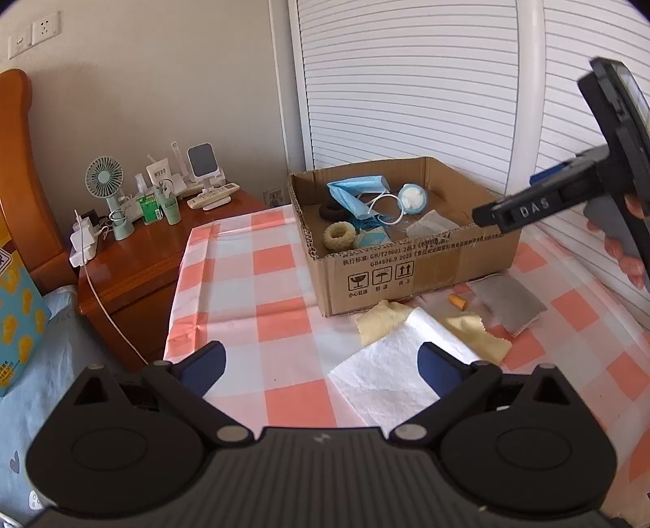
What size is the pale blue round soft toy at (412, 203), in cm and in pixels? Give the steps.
Actual size ≈ 4.5 cm
Edges: (412, 183), (412, 214)
Apparent size = 214 - 183 = 31 px
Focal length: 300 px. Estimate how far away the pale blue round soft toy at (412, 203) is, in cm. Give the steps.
Depth = focal length × actual size / apparent size = 300 × 4.5 / 31 = 43.5 cm
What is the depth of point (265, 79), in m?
0.863
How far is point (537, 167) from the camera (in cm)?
41.5
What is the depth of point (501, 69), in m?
0.397
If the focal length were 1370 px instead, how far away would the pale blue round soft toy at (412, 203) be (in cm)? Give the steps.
Depth = focal length × actual size / apparent size = 1370 × 4.5 / 31 = 198.9 cm
